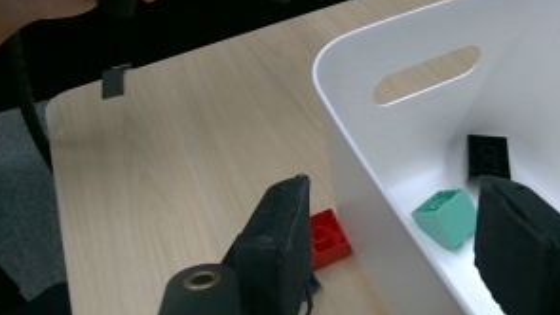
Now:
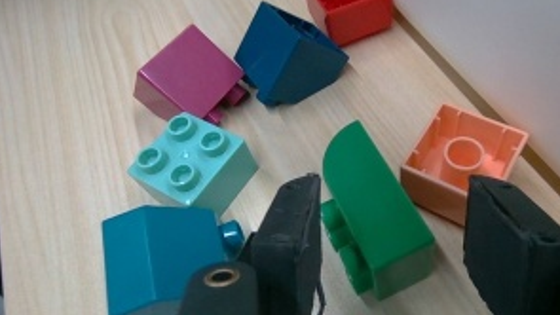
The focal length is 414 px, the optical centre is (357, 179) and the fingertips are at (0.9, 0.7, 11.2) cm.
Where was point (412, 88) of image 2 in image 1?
[359, 306]
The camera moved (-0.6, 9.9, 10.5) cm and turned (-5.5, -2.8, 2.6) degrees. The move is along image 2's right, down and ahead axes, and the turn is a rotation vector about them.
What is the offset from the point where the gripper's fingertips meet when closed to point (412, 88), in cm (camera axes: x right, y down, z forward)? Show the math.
Match in image 1: (359, 306)
Lens distortion: small
Corrected for the turn = (359, 306) rotated by (5.5, 2.8, -2.6) degrees = (384, 263)
Shift in y = 263 - 88 = 175 px
Pixels from centre = 263 - 179 = 84 px
Depth = (focal length · move down - pixels from centre · move ahead) / shift = (414 · 9.9 - 84 · 10.5) / 175 = (4098.6 - 882) / 175 = 3216.6 / 175 = 18.4 cm
Right of the camera = (x - centre x) · depth / focal length = (412 - 357) · 18.4 / 414 = 2.4 cm
Down from the camera = (y - centre y) · depth / focal length = (88 - 179) · 18.4 / 414 = -4.0 cm
Offset = (right, down, depth) - fingertips = (2.4, -4.0, 18.4) - (0.9, 0.7, 11.2) = (1.5, -4.7, 7.2) cm
Would closing now pinch that exact spot? no
